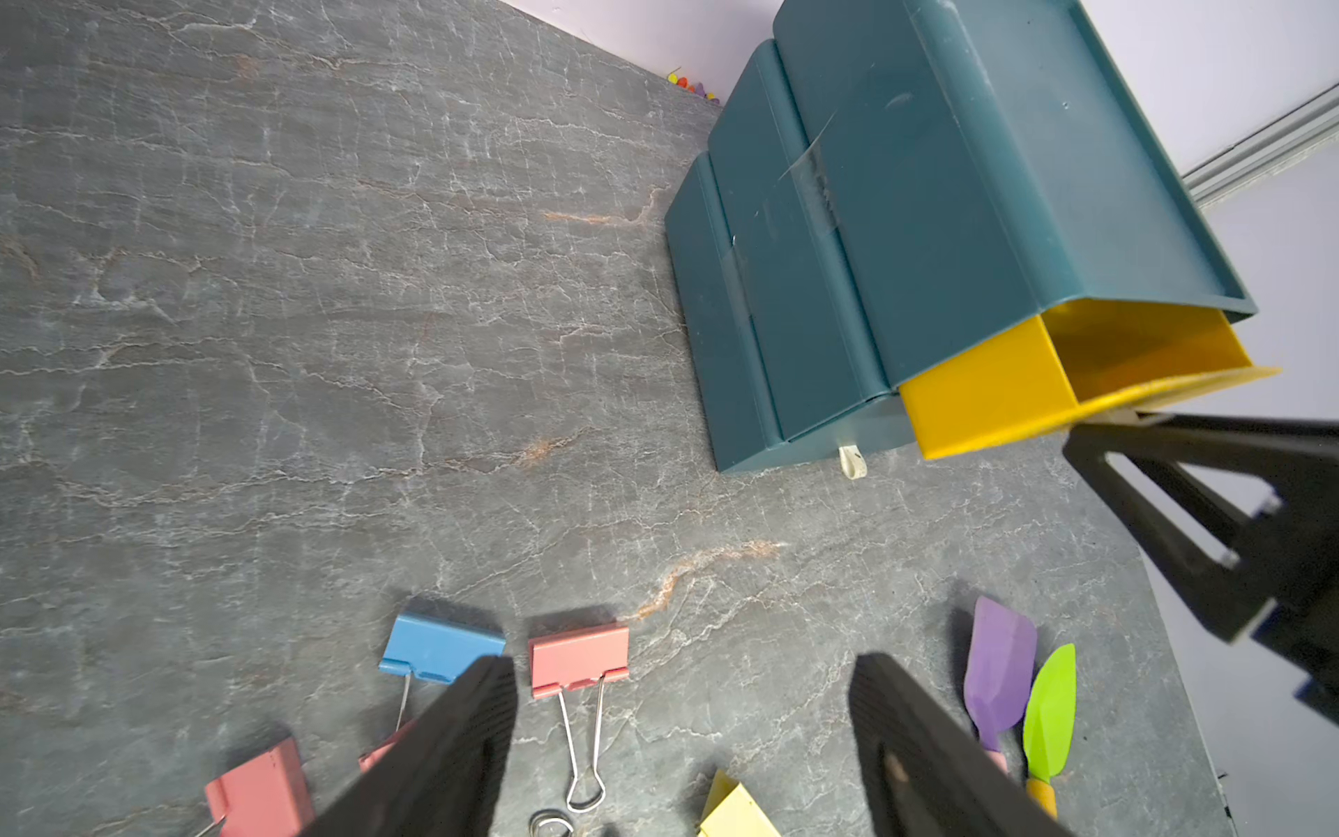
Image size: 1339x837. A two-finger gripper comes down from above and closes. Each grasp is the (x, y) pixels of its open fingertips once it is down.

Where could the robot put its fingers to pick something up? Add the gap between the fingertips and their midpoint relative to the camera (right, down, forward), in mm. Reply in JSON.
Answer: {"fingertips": [[515, 679], [632, 649]], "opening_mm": 65, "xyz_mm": [-53, 128, 255]}

